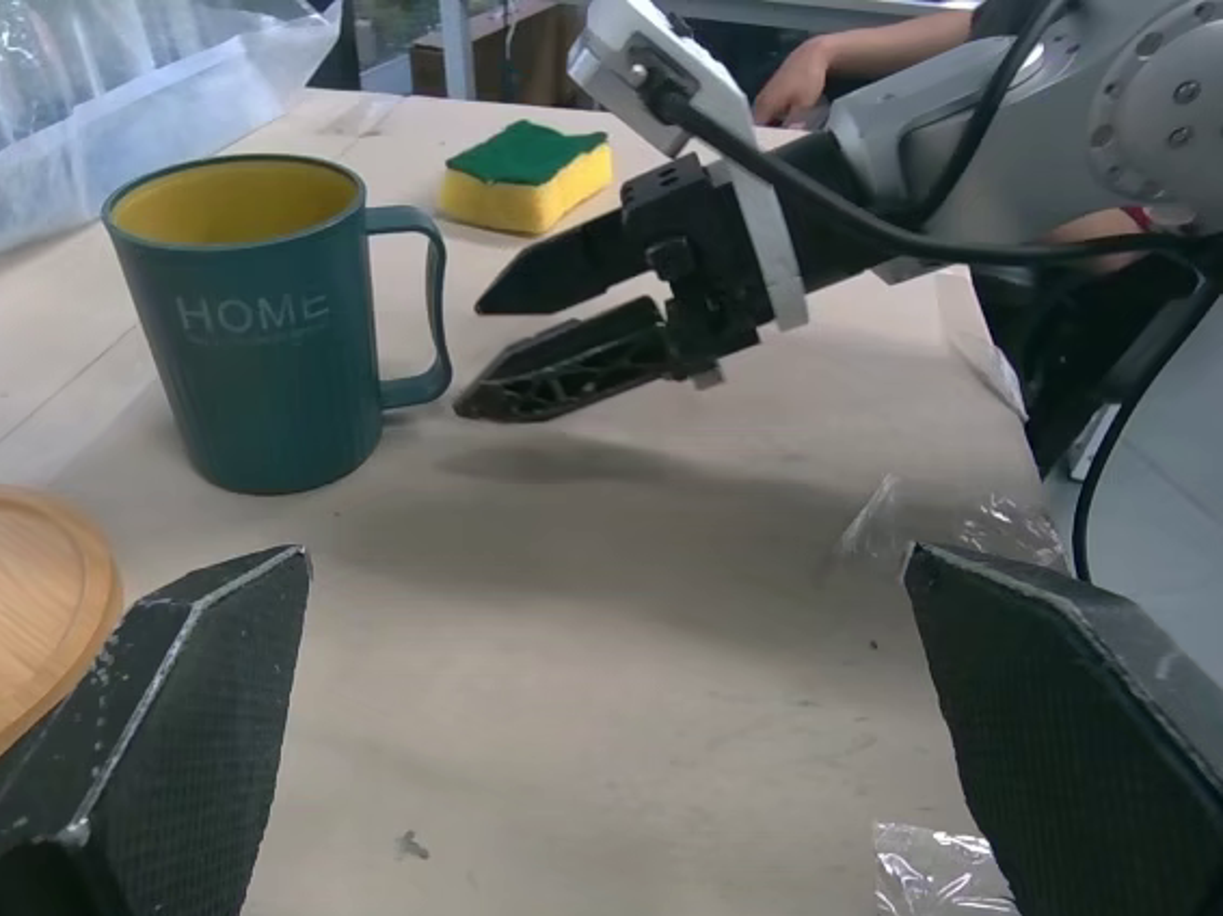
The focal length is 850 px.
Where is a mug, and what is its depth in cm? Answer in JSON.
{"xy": [271, 322], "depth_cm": 25.6}
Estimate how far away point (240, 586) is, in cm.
8.1
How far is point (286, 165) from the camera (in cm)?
28.1
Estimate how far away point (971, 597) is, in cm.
8.5
